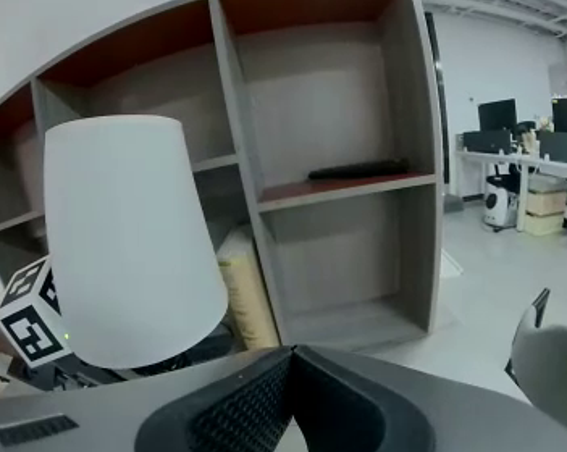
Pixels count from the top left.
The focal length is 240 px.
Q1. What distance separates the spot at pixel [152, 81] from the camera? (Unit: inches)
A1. 15.4in

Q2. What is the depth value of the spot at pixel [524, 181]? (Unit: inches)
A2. 70.6in

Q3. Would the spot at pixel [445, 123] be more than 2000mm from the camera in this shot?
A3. yes

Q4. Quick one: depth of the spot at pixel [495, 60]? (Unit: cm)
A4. 238.2cm

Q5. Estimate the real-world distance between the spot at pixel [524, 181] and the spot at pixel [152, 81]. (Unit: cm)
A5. 299.9cm

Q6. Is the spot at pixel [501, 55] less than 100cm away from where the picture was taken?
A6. no

